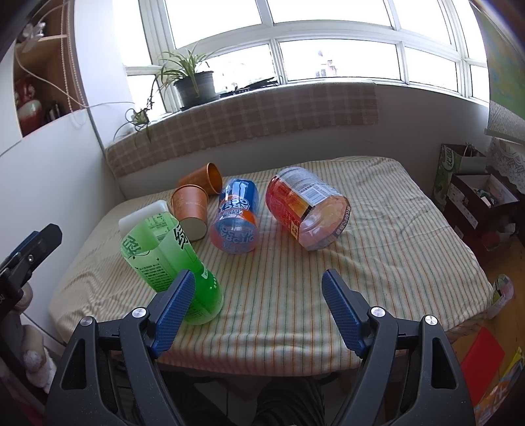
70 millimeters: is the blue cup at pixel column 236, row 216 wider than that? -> No
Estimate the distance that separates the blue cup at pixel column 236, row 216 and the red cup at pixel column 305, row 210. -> The direct distance between the blue cup at pixel column 236, row 216 and the red cup at pixel column 305, row 210 works out to 84 millimeters.
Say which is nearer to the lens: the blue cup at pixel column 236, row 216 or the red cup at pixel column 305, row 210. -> Measured from the camera, the closer of the blue cup at pixel column 236, row 216 and the red cup at pixel column 305, row 210 is the red cup.
